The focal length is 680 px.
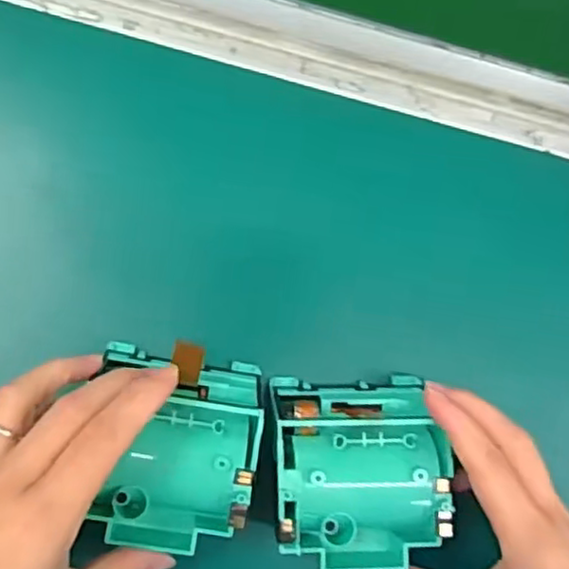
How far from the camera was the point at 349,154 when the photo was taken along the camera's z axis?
85.4 centimetres

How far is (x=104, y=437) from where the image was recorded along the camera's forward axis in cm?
23.0

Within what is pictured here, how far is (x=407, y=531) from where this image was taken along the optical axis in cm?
28.0

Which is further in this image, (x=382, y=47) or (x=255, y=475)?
(x=382, y=47)

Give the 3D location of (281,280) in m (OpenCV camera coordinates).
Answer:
(-0.005, -0.005, 0.865)

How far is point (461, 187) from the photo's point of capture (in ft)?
2.702

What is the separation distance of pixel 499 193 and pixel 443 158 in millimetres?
78

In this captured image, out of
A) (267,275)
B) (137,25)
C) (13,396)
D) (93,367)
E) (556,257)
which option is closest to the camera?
(13,396)

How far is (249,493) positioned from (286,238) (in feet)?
2.019

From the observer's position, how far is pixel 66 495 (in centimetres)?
22.2

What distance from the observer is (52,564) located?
21.8 centimetres

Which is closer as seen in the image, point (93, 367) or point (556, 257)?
point (93, 367)

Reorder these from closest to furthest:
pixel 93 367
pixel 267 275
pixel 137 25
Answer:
pixel 93 367, pixel 137 25, pixel 267 275

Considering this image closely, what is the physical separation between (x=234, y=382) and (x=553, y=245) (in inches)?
23.15

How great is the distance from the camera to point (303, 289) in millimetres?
862

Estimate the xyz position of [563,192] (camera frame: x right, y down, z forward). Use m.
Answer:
(0.311, -0.101, 0.772)

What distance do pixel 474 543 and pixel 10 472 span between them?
0.185 m

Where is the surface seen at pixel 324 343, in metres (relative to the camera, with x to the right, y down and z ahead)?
(0.052, 0.077, 0.868)

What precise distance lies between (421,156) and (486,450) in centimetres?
61.6

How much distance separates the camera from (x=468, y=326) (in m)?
0.831

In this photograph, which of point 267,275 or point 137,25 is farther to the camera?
point 267,275

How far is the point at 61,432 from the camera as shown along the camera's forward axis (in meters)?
0.235

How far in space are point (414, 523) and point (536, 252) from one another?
57.9cm
